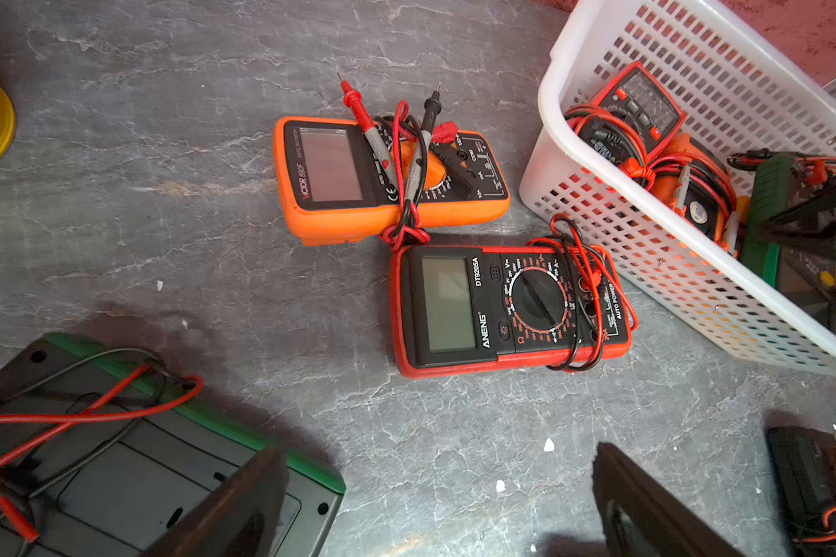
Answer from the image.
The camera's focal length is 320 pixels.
### Which way would a fan aimed from the orange multimeter at [338, 193] at the red multimeter at [483, 305] push the air, left or right as seen by the camera?
A) left
B) right
B

### If the red multimeter at [483, 305] and the orange multimeter at [338, 193] traded places, would the red multimeter at [483, 305] end up to the right or left of the orange multimeter at [338, 193]?
A) left
B) right
A

### In pixel coordinates where y counts downward from the top row, which of the red multimeter at [483, 305] or the orange multimeter at [338, 193] has the smaller y value?
A) the red multimeter
B) the orange multimeter
B

